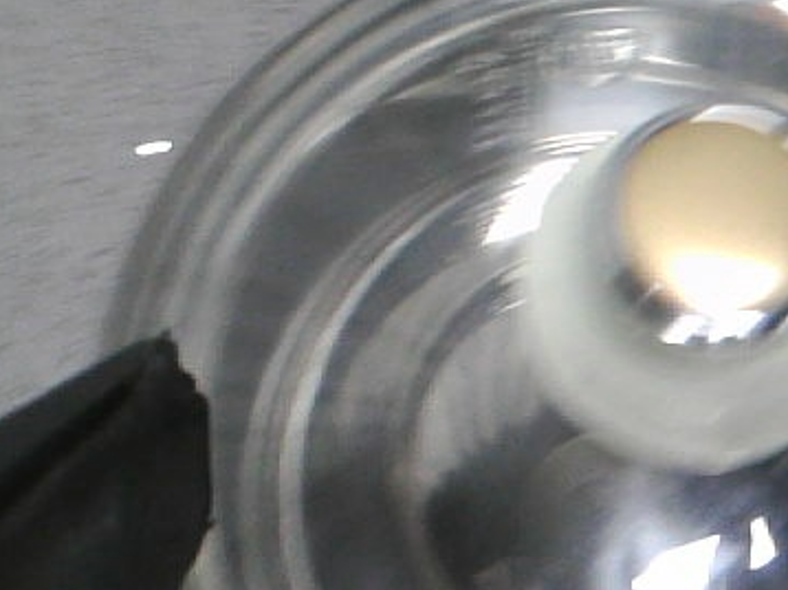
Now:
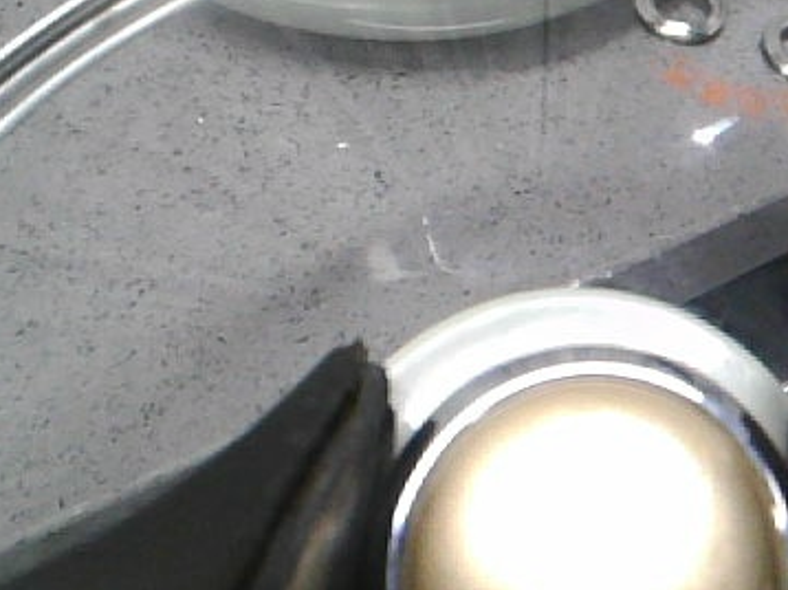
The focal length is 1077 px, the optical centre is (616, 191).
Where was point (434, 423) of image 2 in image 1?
moved
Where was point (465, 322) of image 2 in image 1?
moved
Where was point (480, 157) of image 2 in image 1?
out of view
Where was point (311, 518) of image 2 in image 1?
on the gripper
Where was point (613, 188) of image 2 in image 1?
out of view
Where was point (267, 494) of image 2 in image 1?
on the gripper
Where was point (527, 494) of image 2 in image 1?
out of view
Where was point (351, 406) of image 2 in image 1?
on the gripper
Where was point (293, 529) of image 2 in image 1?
on the gripper
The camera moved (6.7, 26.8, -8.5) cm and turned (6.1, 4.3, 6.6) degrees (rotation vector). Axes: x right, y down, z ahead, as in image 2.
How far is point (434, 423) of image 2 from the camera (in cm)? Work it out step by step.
In image 1: it moved, so can't triangulate
Depth ≈ 10.8 cm
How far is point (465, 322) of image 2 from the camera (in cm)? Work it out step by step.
In image 1: it moved, so can't triangulate
Depth ≈ 11.9 cm
